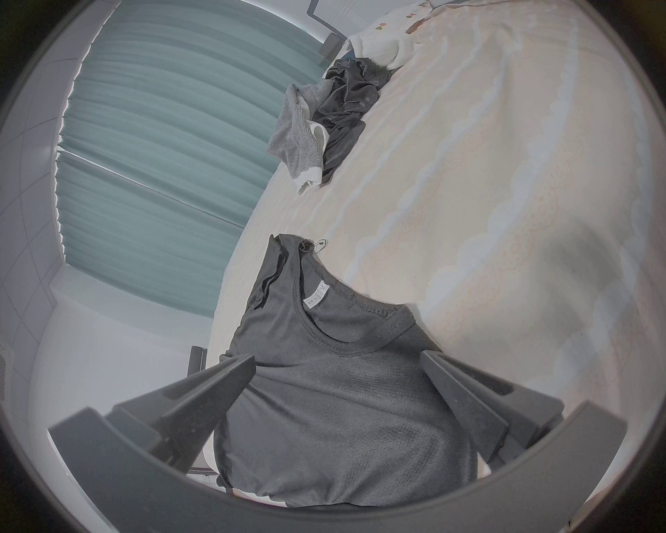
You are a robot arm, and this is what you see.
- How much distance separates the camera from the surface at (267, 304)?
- I'd estimate 302 mm.
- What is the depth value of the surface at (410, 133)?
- Its depth is about 162 mm.
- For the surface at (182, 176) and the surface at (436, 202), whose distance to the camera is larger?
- The surface at (182, 176) lies farther out.
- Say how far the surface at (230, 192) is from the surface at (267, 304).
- I'd say 1514 mm.
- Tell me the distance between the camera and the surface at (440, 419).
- Looks like 62 mm.
